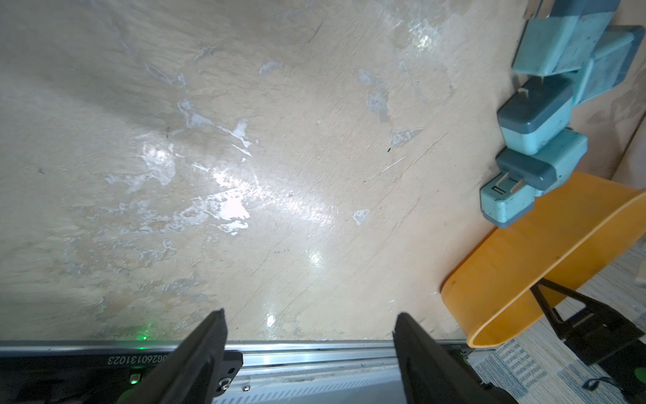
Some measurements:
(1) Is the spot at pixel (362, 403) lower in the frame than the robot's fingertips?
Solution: yes
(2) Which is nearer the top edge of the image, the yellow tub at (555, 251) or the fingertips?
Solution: the yellow tub at (555, 251)
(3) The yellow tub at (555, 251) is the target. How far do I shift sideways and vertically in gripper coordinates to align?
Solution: right 26.1 centimetres and down 7.2 centimetres
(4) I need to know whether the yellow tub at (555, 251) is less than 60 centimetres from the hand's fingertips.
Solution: yes
